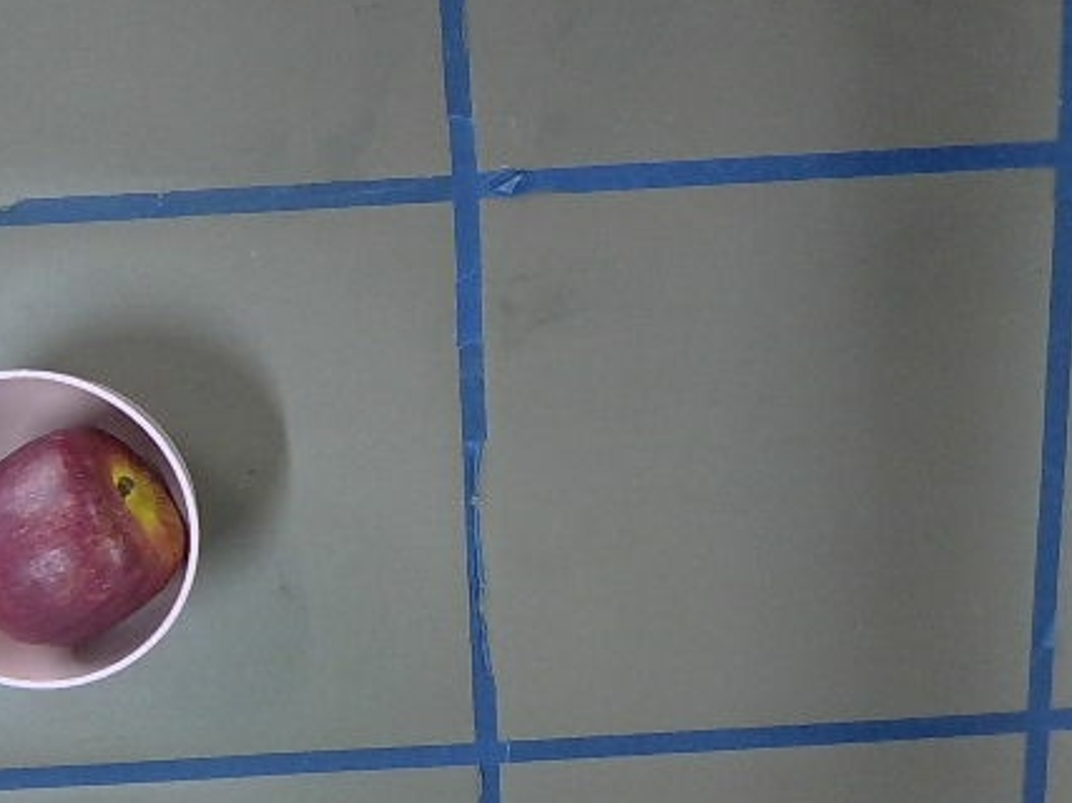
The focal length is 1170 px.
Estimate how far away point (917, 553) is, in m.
0.481
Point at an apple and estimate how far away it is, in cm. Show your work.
Pixel: (66, 535)
Edge pixels: (5, 457), (121, 618)
Apparent span = √((121 − 5)² + (618 − 457)²) = 198 px
Actual span ≈ 7.3 cm
Distance from the camera = focal length × actual span / apparent span = 1170 × 7.3 / 198 = 43.1 cm
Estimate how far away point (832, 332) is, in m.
0.462
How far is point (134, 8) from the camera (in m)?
0.436
